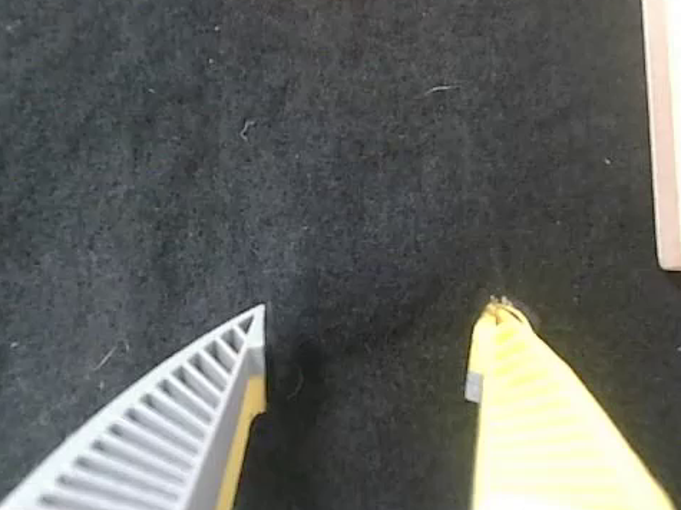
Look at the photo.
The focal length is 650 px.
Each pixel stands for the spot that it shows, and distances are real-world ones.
A straight line from the spot at column 485, row 80 to the spot at column 559, row 219 would be 3.3 cm long.
Judging by eye, the spot at column 20, row 358 is 13.3 cm from the camera.
The photo places the spot at column 168, row 82 at a depth of 13.7 cm.
From the lens, the spot at column 485, row 80 is about 13.9 cm away.
